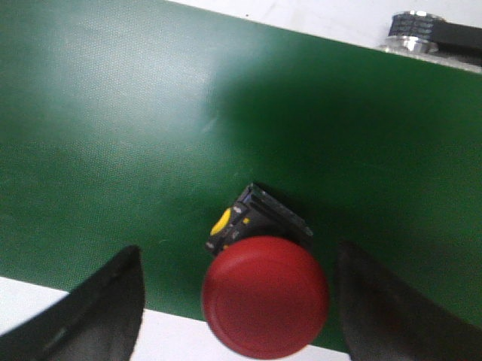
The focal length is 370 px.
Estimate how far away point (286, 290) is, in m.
0.116
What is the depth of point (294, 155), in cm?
17.5
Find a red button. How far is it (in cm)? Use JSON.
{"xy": [265, 287], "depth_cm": 11.6}
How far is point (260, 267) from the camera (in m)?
0.116
